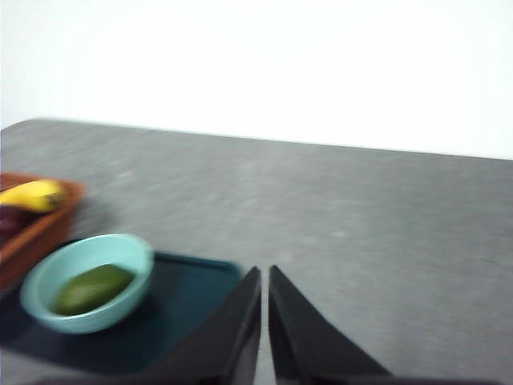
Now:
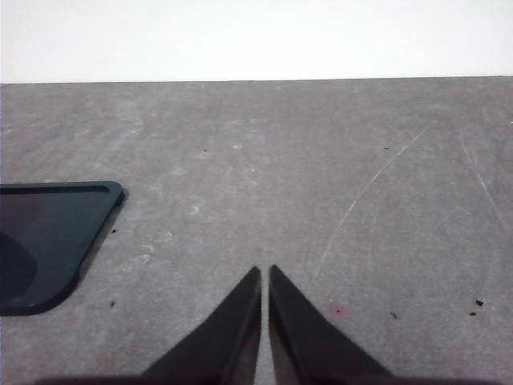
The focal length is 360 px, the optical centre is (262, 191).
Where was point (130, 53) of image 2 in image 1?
[253, 115]
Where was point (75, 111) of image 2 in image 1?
[205, 170]
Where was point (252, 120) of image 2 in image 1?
[355, 202]
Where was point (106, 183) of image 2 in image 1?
[226, 264]
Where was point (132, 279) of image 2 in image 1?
hidden
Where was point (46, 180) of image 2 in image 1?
[183, 249]
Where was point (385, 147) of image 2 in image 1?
[489, 262]
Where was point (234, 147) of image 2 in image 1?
[336, 235]
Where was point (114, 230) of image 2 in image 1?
hidden
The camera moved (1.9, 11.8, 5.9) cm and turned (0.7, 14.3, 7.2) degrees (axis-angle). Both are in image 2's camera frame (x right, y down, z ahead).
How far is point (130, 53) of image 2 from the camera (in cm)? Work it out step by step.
Same point in image 1: (253, 115)
Lens distortion: small
Corrected for the turn = (253, 115) rotated by (-0.7, -14.3, -7.2) degrees = (151, 124)
Disparity in y = 124 − 53 = 71 px
Pixels from centre = 124 − 191 = -67 px
Depth = (focal length × move down − pixels from centre × move ahead) ÷ disparity = (360 × 11.8 − (-67) × 5.9) ÷ 71 = (4248 − (-395.3)) ÷ 71 = 4643.3 ÷ 71 = 65.4 cm
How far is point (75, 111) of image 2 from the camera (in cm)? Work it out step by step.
Same point in image 1: (205, 170)
Lens distortion: small
Corrected for the turn = (205, 170) rotated by (-0.7, -14.3, -7.2) degrees = (105, 187)
Disparity in y = 187 − 111 = 76 px
Pixels from centre = 187 − 191 = -4 px
Depth = (focal length × move down − pixels from centre × move ahead) ÷ disparity = (360 × 11.8 − (-4) × 5.9) ÷ 76 = (4248 − (-23.6)) ÷ 76 = 4271.6 ÷ 76 = 56.2 cm
